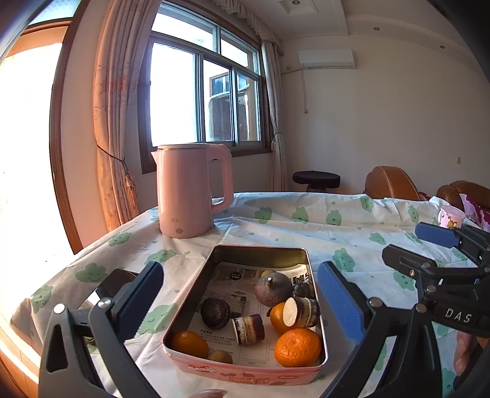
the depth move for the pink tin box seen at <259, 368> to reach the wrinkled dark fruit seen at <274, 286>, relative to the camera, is farther
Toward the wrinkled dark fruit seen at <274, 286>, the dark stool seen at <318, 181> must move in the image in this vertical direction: down.
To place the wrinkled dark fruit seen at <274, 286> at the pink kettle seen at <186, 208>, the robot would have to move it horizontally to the left in the image.
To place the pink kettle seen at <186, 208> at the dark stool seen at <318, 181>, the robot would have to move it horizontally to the right in the image.
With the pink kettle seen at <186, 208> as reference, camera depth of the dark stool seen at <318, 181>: farther.
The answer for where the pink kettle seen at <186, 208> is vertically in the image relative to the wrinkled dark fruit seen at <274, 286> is up.
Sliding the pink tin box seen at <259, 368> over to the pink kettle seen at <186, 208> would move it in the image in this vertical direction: up.
